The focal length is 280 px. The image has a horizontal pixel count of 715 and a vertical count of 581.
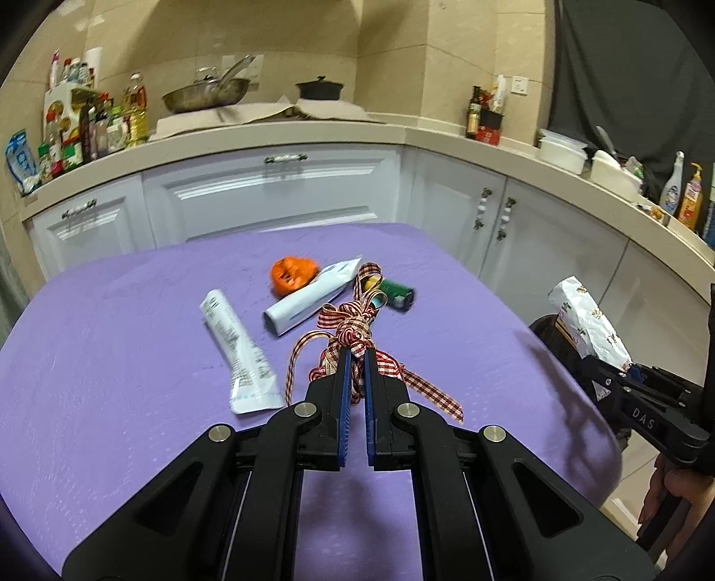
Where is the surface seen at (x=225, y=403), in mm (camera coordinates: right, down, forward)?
(-107, 90, 187)

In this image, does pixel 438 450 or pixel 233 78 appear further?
pixel 233 78

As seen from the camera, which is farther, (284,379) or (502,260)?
(502,260)

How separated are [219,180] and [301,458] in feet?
2.399

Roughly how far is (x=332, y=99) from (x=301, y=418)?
109.1cm

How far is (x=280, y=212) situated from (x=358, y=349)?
28.16 inches

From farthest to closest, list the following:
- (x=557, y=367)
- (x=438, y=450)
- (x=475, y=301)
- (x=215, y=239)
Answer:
1. (x=215, y=239)
2. (x=475, y=301)
3. (x=557, y=367)
4. (x=438, y=450)

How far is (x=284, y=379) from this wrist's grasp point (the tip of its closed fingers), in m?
0.112

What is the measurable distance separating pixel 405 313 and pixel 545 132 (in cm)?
89.1

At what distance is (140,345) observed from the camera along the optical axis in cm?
21.6

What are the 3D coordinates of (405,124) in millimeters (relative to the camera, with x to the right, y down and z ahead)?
(179, -638, 927)

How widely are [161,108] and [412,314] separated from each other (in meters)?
1.057

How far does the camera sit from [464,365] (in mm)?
236

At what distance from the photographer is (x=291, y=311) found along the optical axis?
0.822ft

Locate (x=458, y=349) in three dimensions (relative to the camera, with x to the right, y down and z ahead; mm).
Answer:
(96, 59, 252)

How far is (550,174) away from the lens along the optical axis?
45.3 centimetres

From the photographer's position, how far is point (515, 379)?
22.2 cm

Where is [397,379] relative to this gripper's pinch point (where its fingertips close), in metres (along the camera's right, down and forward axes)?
(0.014, -0.001, -0.032)

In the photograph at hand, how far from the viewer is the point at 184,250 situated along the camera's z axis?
0.376 metres

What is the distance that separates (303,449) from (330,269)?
247 millimetres

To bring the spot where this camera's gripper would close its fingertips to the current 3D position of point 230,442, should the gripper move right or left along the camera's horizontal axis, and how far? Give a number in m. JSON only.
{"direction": "left", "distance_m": 0.035}

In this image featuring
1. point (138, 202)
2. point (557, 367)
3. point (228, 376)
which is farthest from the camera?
point (138, 202)

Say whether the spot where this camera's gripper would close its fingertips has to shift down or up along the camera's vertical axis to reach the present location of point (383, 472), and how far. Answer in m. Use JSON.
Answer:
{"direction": "down", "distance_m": 0.088}

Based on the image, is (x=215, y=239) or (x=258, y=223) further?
(x=258, y=223)

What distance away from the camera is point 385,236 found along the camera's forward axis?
0.445 meters

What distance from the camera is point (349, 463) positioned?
16.1cm

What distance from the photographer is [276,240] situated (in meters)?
0.414
